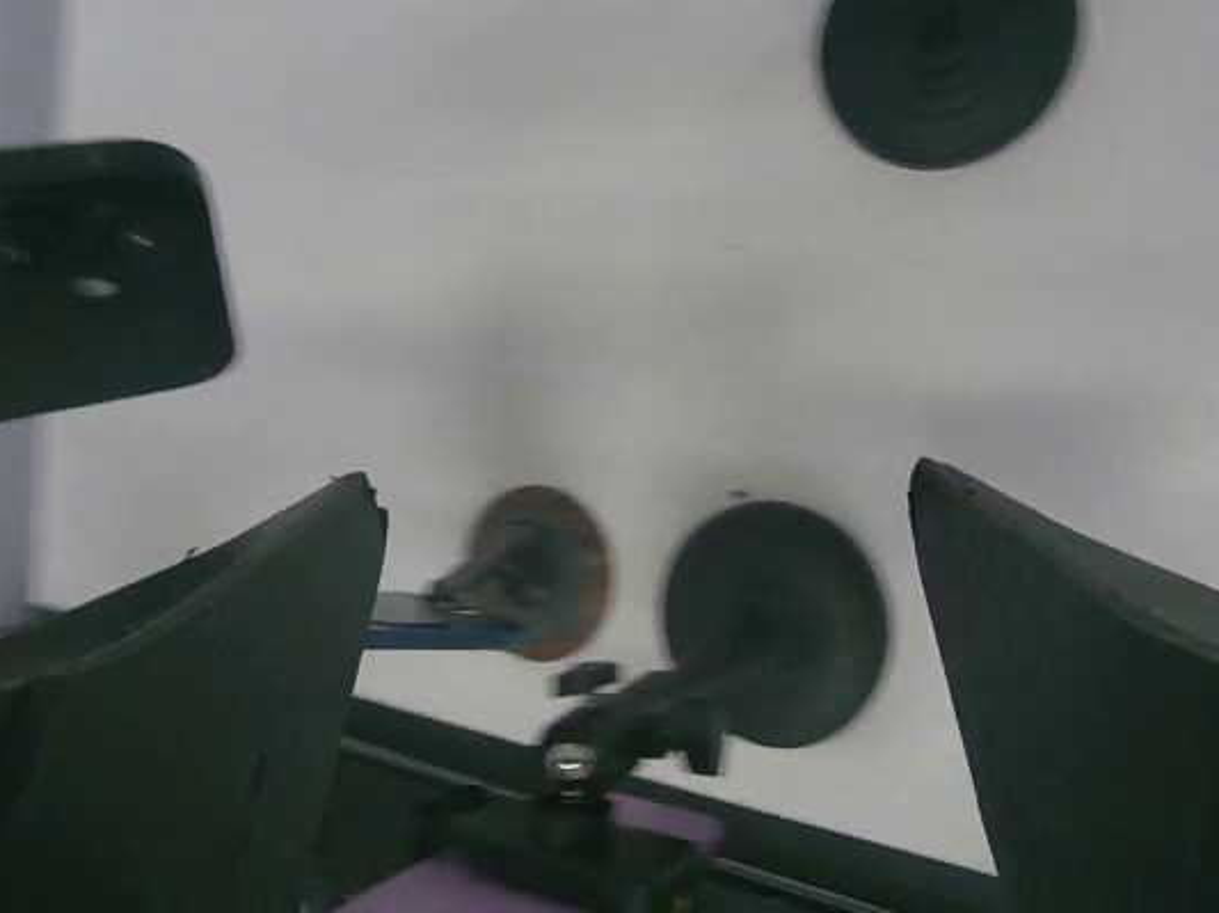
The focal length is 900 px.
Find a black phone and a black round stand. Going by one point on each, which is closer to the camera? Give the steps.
Black phone: at (69, 262), depth ≈ 15.5 cm
Black round stand: at (771, 598), depth ≈ 40.1 cm
Compare the depths: 15.5 < 40.1
Answer: black phone
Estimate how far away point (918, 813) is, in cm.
38.8
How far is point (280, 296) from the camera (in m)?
0.582
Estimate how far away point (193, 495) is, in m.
0.618
